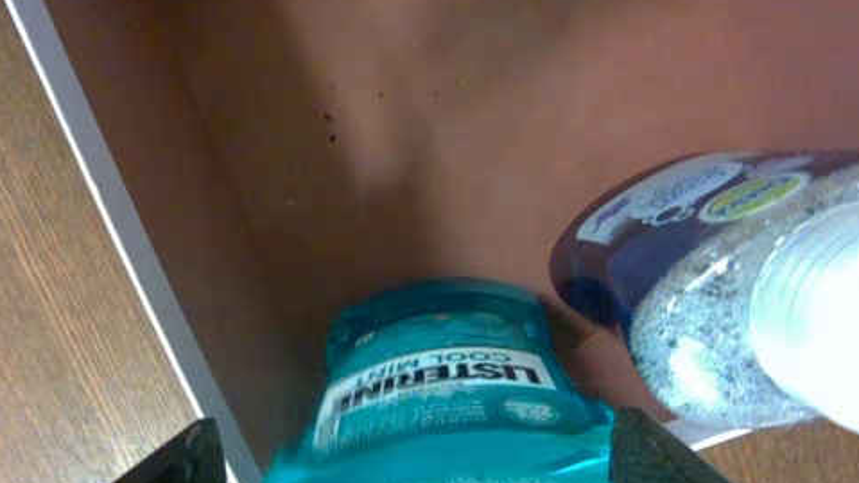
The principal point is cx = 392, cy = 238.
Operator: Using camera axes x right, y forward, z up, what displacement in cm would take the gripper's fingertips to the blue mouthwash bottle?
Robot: (0.6, 1.4, -0.6)
